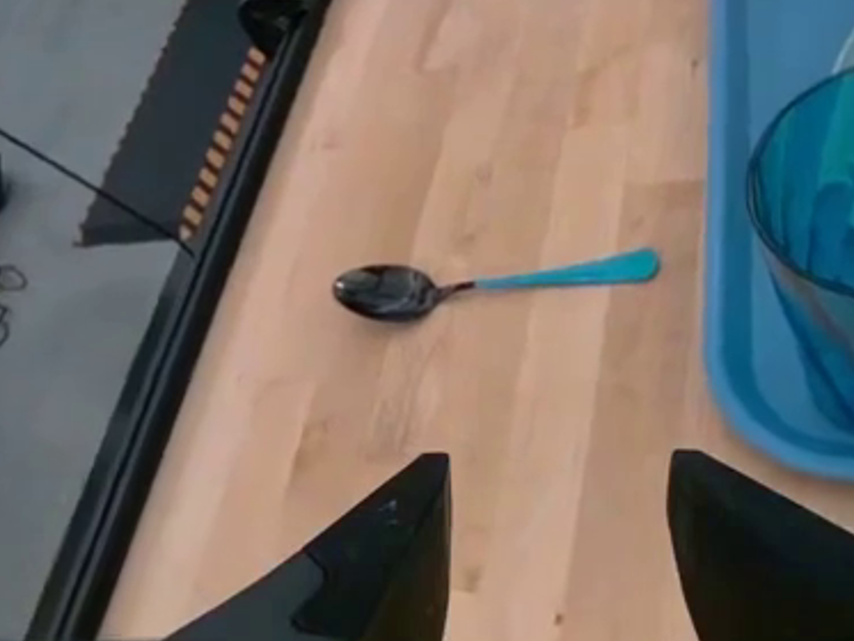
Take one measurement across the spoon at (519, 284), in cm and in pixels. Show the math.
True size: about 19.5 cm
Edges: (335, 297), (653, 276)
Size in the image = sqrt((653 - 335)^2 + (297 - 276)^2) = 319 px
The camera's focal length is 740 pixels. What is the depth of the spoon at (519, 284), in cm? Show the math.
Depth = focal length * true size / size in the image = 740 * 19.5 / 319 = 45.2 cm
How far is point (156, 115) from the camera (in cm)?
219.3
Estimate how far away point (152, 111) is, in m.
2.22
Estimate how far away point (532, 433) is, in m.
0.41
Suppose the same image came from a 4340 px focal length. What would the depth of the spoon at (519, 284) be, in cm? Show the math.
Depth = focal length * true size / size in the image = 4340 * 19.5 / 319 = 265.3 cm
